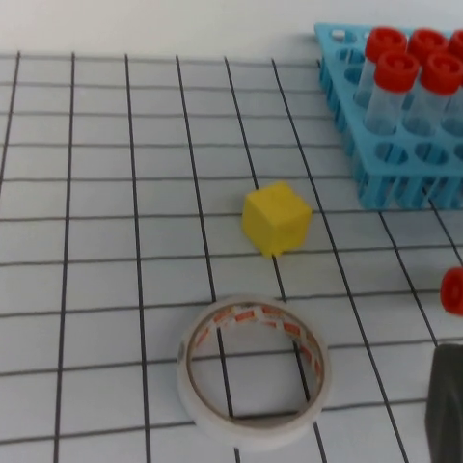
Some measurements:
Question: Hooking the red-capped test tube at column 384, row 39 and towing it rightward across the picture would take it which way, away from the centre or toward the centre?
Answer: away from the centre

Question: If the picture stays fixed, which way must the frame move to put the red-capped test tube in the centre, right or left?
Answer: right

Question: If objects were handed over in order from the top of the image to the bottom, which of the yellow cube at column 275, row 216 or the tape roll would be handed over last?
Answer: the tape roll

